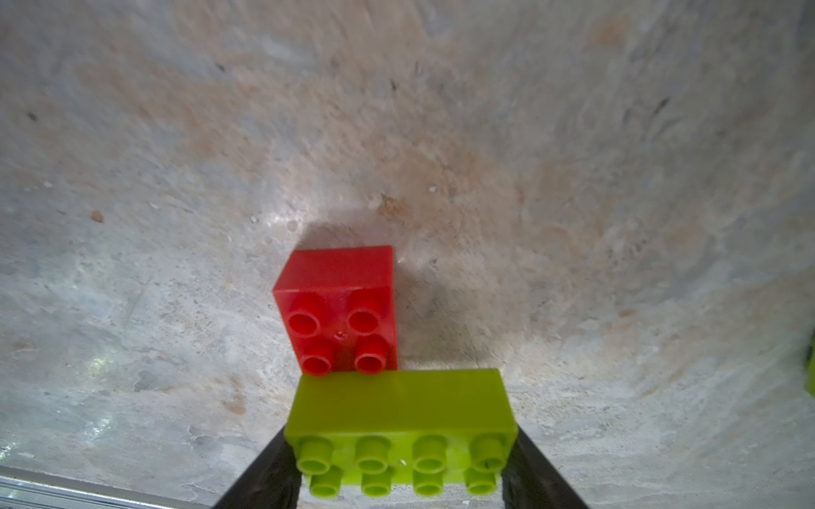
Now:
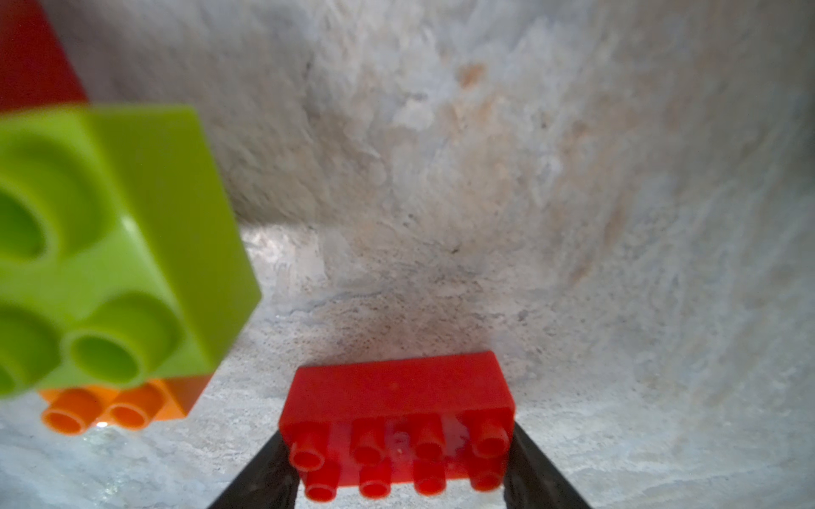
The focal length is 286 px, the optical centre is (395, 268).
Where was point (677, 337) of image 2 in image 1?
[693, 425]
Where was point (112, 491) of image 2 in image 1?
hidden
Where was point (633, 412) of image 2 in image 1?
[651, 458]
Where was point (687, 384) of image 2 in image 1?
[690, 446]
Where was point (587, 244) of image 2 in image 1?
[657, 382]
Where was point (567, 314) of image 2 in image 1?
[632, 410]
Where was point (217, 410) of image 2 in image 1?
hidden
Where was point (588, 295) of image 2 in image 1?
[648, 403]
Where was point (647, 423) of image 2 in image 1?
[657, 463]
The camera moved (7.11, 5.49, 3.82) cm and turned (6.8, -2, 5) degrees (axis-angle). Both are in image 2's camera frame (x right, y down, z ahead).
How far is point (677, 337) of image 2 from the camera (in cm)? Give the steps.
Match in image 1: (693, 425)
Lens distortion: small, but non-square pixels can throw off triangulation
Depth by eye ≈ 8.9 cm
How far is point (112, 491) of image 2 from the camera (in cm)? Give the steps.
Match in image 1: hidden, so can't triangulate
Depth by eye ≈ 12.4 cm
